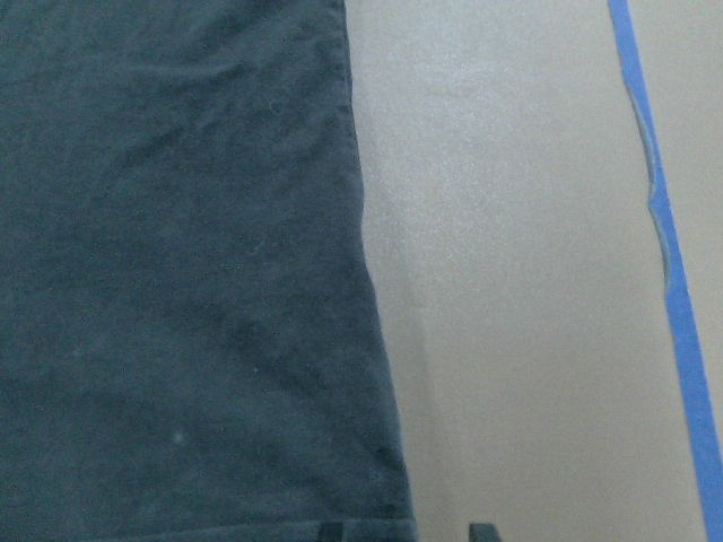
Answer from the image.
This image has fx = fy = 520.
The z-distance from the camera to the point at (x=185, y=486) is 17 centimeters.
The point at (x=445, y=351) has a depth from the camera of 19 centimeters.
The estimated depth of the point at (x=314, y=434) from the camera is 17 centimeters.
